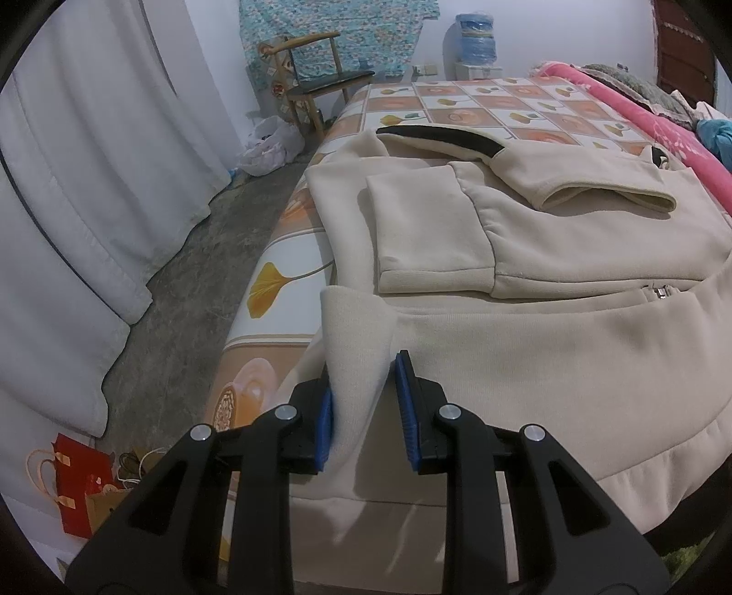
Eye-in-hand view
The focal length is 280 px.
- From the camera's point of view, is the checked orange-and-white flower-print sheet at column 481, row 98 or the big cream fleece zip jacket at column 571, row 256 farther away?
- the checked orange-and-white flower-print sheet
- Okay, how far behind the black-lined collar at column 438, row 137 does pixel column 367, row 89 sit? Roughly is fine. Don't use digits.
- thirty centimetres
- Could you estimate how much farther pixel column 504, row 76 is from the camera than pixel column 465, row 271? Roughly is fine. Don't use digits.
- one hundred nineteen centimetres
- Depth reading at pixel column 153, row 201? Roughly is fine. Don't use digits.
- ninety-nine centimetres
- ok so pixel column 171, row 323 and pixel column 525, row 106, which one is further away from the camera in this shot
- pixel column 171, row 323
